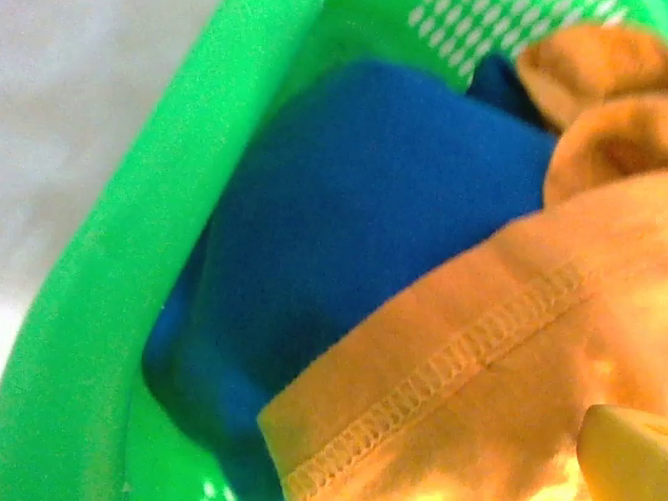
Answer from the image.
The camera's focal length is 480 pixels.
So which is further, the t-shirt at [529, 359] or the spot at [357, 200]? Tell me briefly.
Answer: The spot at [357, 200] lies farther out.
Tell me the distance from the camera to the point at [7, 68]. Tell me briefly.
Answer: Roughly 14.8 centimeters from the viewpoint.
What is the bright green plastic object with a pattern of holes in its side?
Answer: A plastic basket
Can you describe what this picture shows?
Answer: A close-up view of orange and blue fabric items lying in a green plastic basket, with a yellowish-orange gripper tip at the lower right edge.
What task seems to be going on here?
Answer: Handling laundry
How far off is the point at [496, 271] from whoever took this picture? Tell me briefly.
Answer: Roughly 11.4 centimeters.
